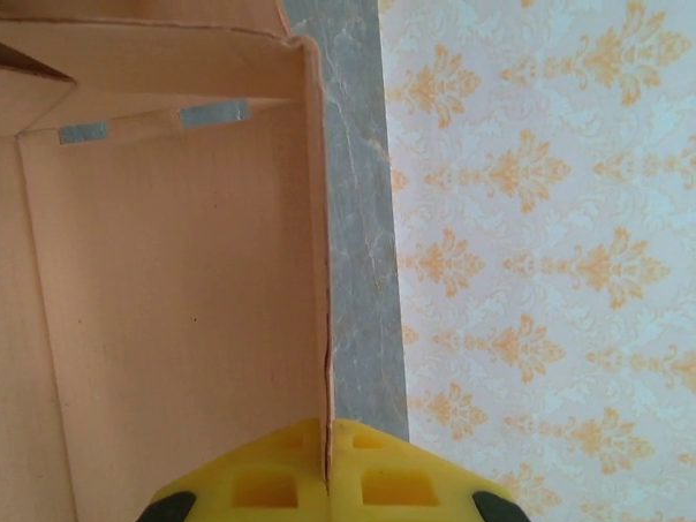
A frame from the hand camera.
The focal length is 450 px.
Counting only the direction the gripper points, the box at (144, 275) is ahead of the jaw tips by 1.5 inches.
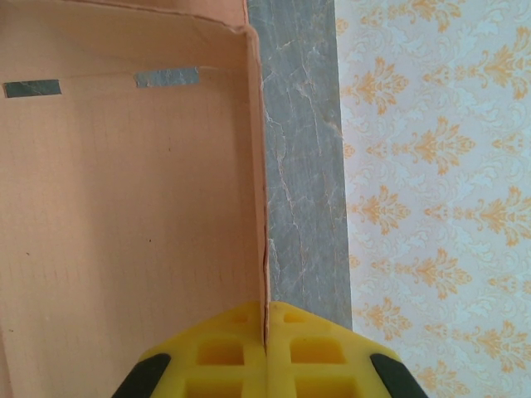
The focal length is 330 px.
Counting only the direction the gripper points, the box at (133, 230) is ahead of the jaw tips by 1.3 inches.
